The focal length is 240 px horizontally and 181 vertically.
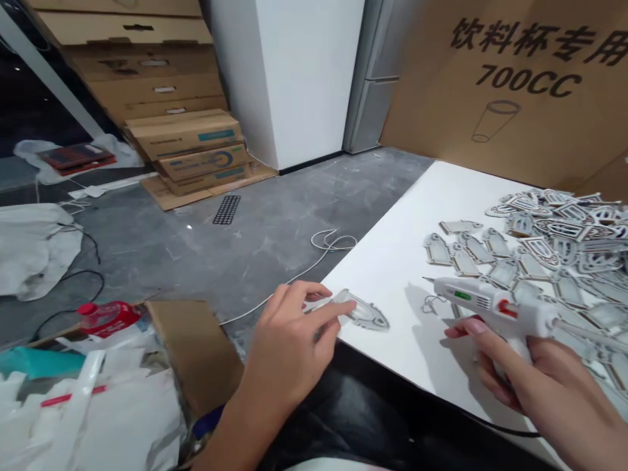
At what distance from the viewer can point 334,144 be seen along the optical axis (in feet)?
5.84

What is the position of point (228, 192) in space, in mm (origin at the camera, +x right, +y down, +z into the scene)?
(-533, -362, 1532)

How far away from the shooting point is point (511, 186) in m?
0.53

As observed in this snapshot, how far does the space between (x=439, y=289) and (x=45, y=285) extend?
1.48 metres

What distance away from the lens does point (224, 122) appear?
4.019 ft

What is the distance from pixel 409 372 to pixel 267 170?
1.66 m

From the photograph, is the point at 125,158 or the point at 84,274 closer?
the point at 84,274

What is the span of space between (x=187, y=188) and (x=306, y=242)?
0.84m

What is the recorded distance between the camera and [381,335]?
301mm

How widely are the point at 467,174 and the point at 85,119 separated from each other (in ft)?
6.26

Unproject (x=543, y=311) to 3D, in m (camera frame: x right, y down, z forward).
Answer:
(0.180, 0.079, 0.191)

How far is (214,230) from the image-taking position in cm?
130.9

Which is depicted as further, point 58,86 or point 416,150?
point 58,86

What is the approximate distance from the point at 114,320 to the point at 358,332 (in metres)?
0.63

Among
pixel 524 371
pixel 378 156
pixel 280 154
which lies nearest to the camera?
pixel 524 371

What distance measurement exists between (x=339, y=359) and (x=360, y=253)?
259 mm

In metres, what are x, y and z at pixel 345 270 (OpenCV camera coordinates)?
(0.046, 0.067, 0.364)

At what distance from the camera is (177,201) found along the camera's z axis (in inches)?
57.90

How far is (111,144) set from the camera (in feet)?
4.60

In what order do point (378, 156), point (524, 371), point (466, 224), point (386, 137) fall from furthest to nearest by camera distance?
point (378, 156)
point (386, 137)
point (466, 224)
point (524, 371)

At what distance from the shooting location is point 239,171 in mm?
1501

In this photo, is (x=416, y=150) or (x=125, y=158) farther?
(x=125, y=158)

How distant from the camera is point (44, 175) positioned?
1.27 m
